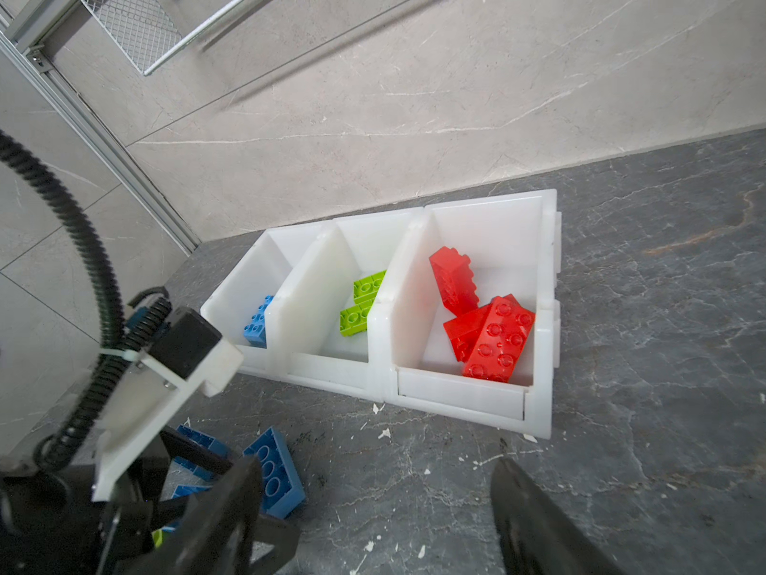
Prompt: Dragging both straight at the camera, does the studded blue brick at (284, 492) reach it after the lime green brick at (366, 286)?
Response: no

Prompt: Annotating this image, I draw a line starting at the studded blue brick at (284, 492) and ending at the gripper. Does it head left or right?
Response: right

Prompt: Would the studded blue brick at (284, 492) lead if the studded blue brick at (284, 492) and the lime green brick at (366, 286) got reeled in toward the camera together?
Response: yes

